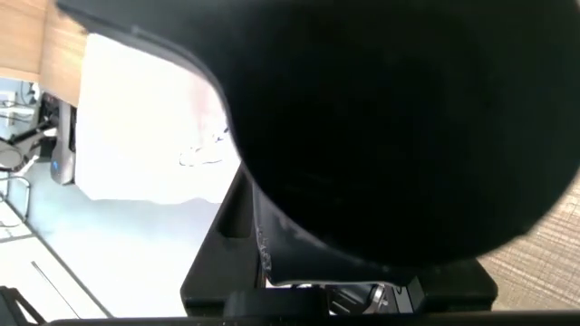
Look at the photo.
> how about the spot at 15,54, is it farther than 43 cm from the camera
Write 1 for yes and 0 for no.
1
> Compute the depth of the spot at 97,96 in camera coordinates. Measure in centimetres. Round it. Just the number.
27
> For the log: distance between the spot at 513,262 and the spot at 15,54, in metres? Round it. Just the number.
0.89
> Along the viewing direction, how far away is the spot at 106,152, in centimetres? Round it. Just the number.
29
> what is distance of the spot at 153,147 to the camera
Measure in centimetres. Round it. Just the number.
32
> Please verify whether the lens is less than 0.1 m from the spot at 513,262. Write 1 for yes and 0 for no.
0
